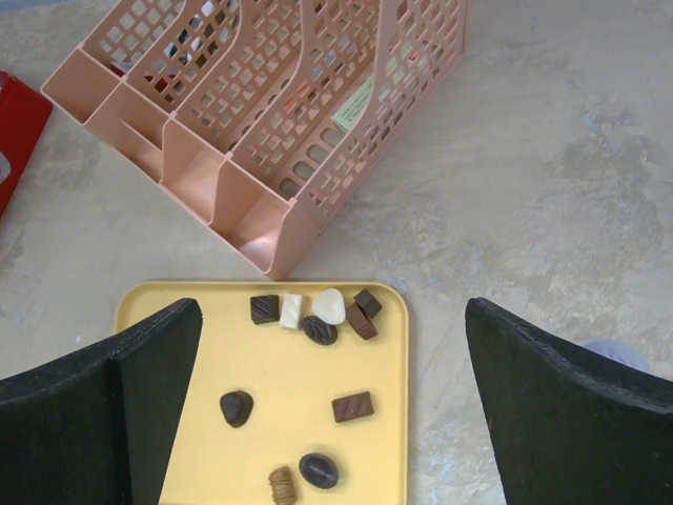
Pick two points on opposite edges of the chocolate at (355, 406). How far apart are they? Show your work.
Actual size ≈ 3.5 cm
Endpoints: (334, 412), (371, 402)
Apparent size = √((371 - 334)² + (412 - 402)²) = 38 px
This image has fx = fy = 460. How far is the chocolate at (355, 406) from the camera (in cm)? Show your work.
Distance = focal length · actual size / apparent size = 460 · 3.5 / 38 = 42.4 cm
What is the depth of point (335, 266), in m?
0.457
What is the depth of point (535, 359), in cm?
9.8
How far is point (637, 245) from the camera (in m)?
0.404
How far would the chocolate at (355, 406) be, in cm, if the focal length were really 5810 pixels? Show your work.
Distance = focal length · actual size / apparent size = 5810 · 3.5 / 38 = 535.1 cm
